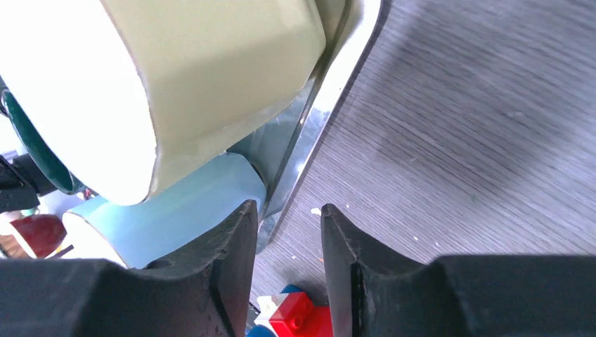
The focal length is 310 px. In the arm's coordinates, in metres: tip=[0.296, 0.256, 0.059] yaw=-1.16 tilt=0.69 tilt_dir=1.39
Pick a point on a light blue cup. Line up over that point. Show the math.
Light blue cup: at (127, 234)
Where the gripper would land: (337, 166)
Gap right in the picture ≈ -0.062 m
Gap up in the picture ≈ -0.011 m
Picture right, in the arm's axes = (cos(yaw), sin(yaw)) = (cos(-1.16), sin(-1.16)) = (0.399, -0.917)
Picture up, in the arm's axes = (-sin(yaw), cos(yaw)) = (0.917, 0.399)
Move = gap right × picture right + gap up × picture up = -0.062 × (0.399, -0.917) + (-0.011) × (0.917, 0.399) = (-0.035, 0.052) m
Goal = tip + move = (0.296, 0.256) + (-0.035, 0.052) = (0.261, 0.308) m
Distance to move = √((-0.035)² + 0.052²) = 0.063 m
Lined up to begin with (within 0.02 m)? 0.063 ≥ 0.02, so no
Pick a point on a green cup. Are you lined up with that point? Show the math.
Green cup: at (50, 165)
Where the gripper would land: (337, 166)
Gap right in the picture ≈ -0.236 m
Gap up in the picture ≈ -0.035 m
Picture right, in the arm's axes = (cos(yaw), sin(yaw)) = (cos(-1.16), sin(-1.16)) = (0.399, -0.917)
Picture up, in the arm's axes = (-sin(yaw), cos(yaw)) = (0.917, 0.399)
Move = gap right × picture right + gap up × picture up = -0.236 × (0.399, -0.917) + (-0.035) × (0.917, 0.399) = (-0.126, 0.202) m
Goal = tip + move = (0.296, 0.256) + (-0.126, 0.202) = (0.170, 0.458) m
Distance to move = √((-0.126)² + 0.202²) = 0.238 m
Lined up (within 0.02 m)? 0.238 ≥ 0.02, so no
